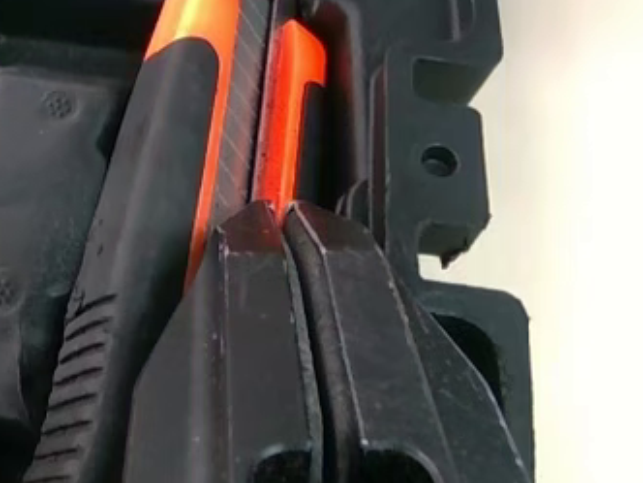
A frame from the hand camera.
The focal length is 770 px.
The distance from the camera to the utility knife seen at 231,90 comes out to 10.8 centimetres.
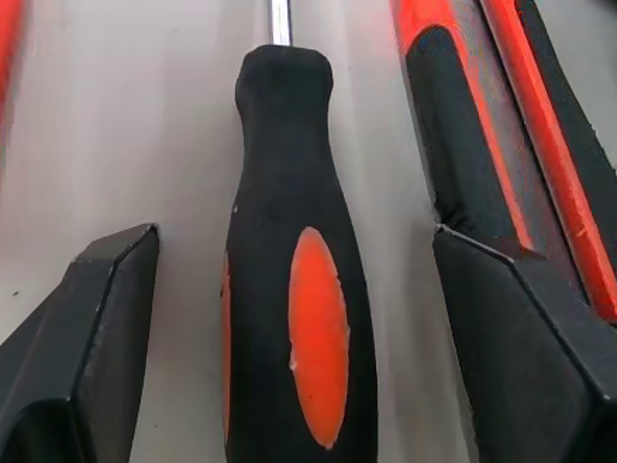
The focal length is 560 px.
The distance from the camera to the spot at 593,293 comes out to 10.1 centimetres.
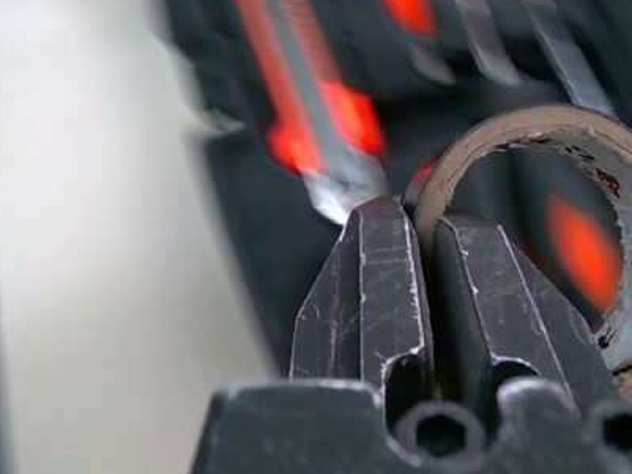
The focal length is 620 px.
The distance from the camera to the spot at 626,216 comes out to 10.2 centimetres.
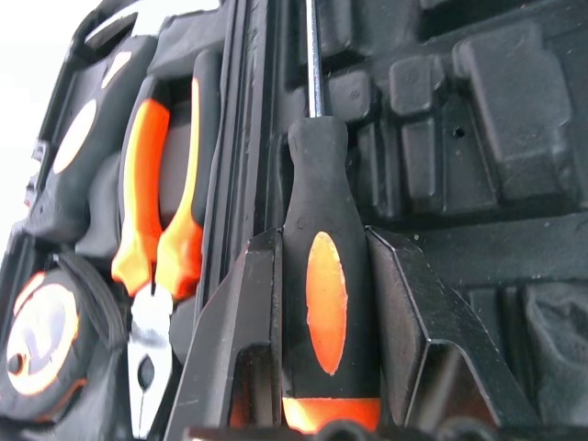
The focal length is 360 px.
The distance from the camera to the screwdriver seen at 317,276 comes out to 7.7 centimetres.
